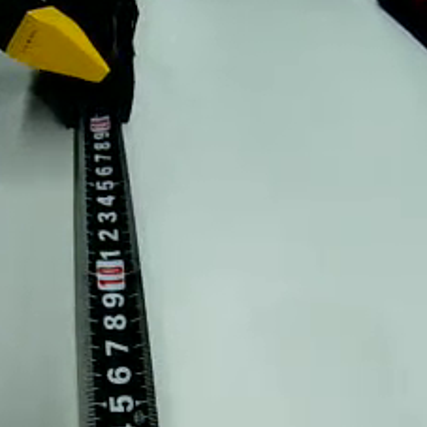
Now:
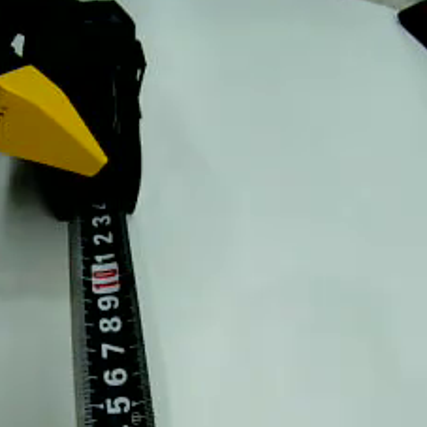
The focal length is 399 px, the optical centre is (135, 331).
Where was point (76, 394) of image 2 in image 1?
[80, 247]
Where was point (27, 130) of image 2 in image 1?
[50, 50]
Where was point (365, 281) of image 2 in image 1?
[329, 180]
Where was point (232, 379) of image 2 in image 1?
[213, 239]
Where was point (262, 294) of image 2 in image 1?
[239, 183]
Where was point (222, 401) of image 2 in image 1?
[205, 254]
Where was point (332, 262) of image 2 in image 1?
[299, 165]
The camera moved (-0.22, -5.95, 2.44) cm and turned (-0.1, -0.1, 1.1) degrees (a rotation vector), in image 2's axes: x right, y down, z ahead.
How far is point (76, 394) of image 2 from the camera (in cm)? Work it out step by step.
In image 1: (80, 247)
Lens distortion: small
Corrected for the turn = (80, 247) rotated by (0.1, 0.1, -1.1) degrees = (79, 247)
Disparity in y = 247 - 394 = -147 px
Pixels from centre = 247 - 331 = -84 px
Depth = (focal length × move down - pixels from centre × move ahead) / disparity = (399 × (-5.95) - (-84) × 2.44) / (-147) = (-2374.05 - (-204.96)) / (-147) = -2169.09 / (-147) = 14.8 cm
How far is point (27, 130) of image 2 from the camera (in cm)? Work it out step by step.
In image 1: (50, 50)
Lens distortion: too large to triangulate
Depth by eye ≈ 12.7 cm
